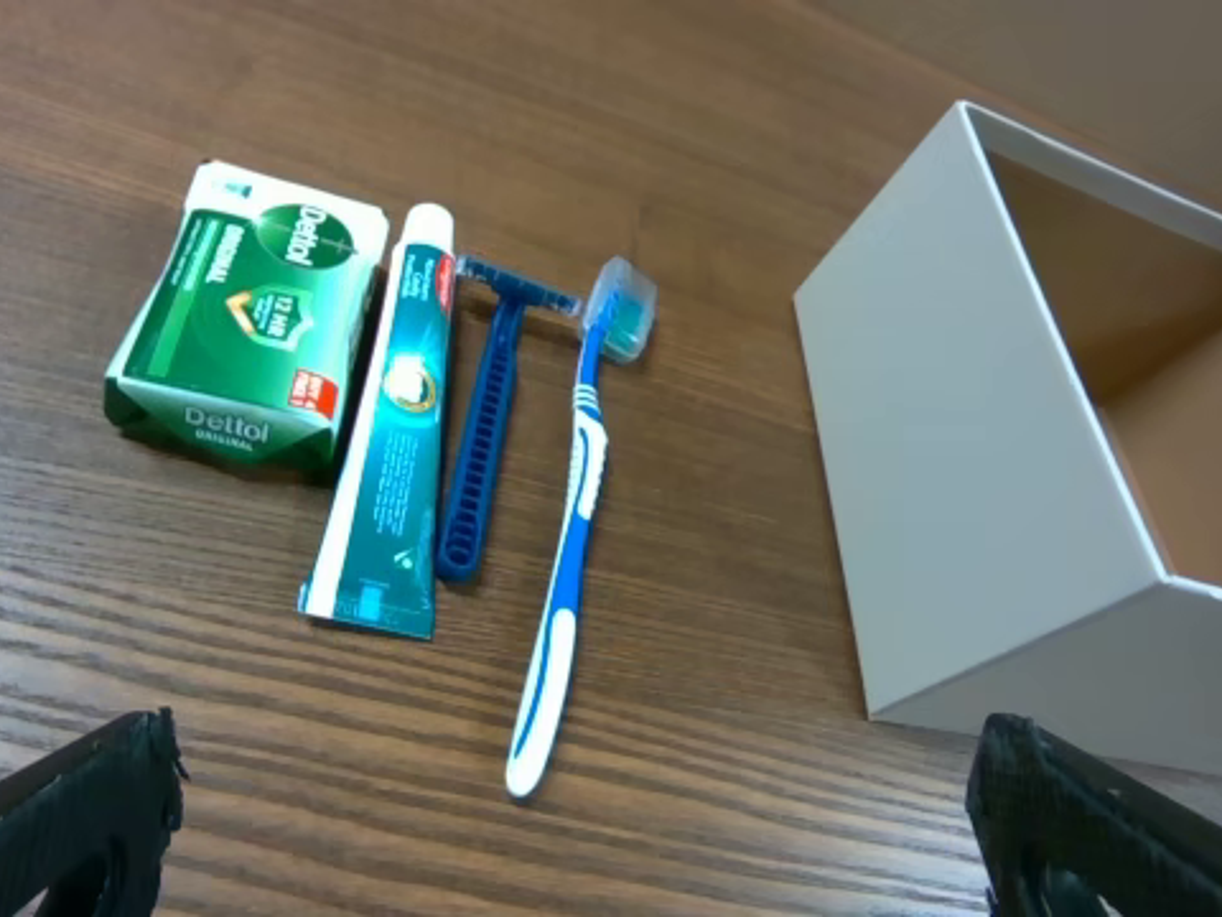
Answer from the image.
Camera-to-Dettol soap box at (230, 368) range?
Around 20.5cm
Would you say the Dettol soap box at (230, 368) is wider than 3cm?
Yep
